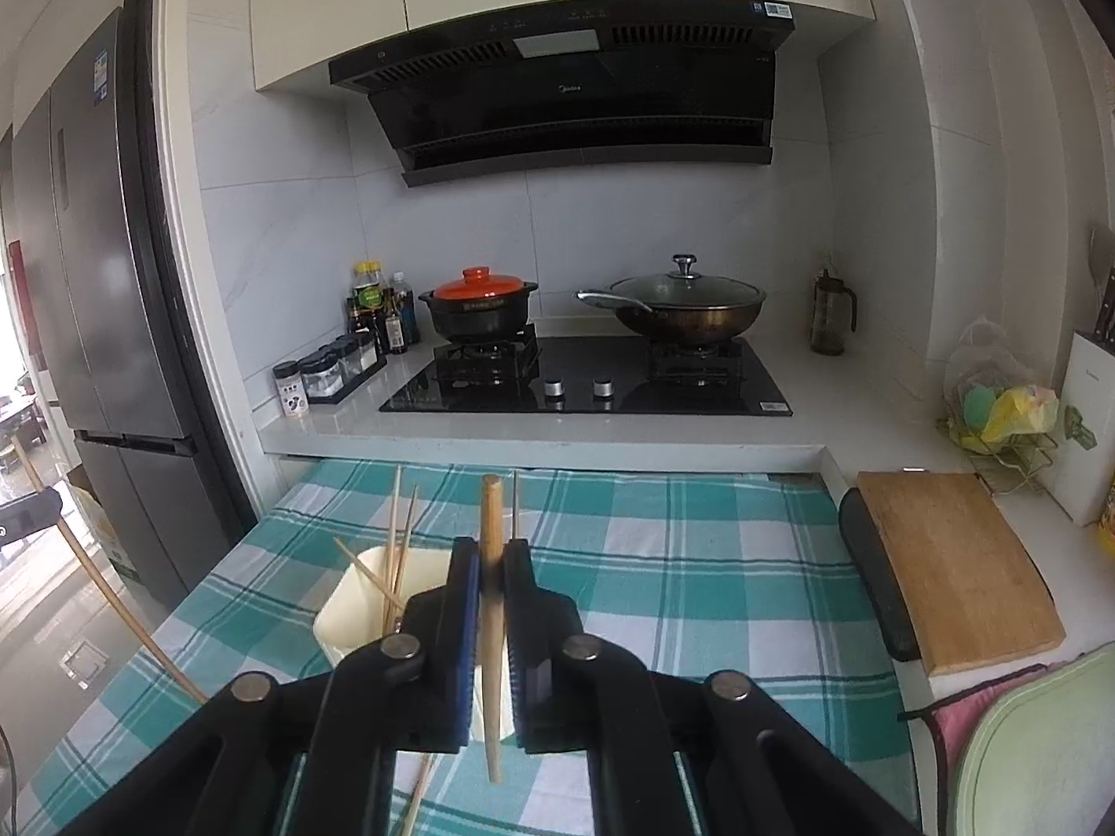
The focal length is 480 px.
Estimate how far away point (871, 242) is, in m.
0.704
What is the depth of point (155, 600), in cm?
151.5
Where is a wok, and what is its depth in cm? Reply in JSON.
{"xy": [694, 310], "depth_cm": 74.1}
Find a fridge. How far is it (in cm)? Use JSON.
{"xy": [149, 451], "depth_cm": 101.0}
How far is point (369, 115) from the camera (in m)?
1.107
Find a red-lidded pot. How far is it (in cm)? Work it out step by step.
Position in the image: (480, 306)
Edges: (428, 292), (526, 321)
Span in pixels = sqrt((526 - 428)**2 + (321 - 292)**2) = 102 px
Physical span ~ 21.2 cm
Depth = focal length * physical span / span in pixels = 480 * 21.2 / 102 = 99.8 cm
